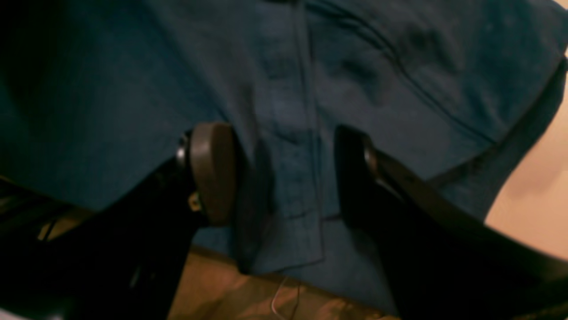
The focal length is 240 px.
Prompt: depth from camera for the point at column 214, row 79
[centimeters] Tell me briefly.
Response: 10.4 centimetres.

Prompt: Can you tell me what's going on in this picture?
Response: Two dark gripper fingers are positioned at a rumpled piece of dark blue-teal fabric with a seamed or hemmed strip, lying on a light brown surface.

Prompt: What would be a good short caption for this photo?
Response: Gripper over dark blue fabric

Prompt: How far does the camera sit from the point located at column 292, row 178 (centimeters)? Tell me briefly.
Response: 11.0 centimetres.

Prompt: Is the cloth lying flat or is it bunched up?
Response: Bunched and creased

Prompt: distance camera the point at column 29, row 55
[centimeters] Tell me briefly.
Response: 10.3 centimetres.

